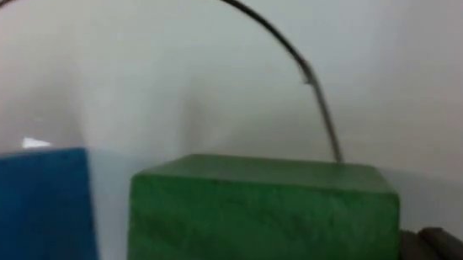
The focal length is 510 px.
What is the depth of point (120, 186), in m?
0.153
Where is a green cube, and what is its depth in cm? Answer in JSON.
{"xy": [243, 236], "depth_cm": 9.4}
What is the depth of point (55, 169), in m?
0.136
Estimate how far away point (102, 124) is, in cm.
15.4
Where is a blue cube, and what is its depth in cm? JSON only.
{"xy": [24, 257], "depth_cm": 11.8}
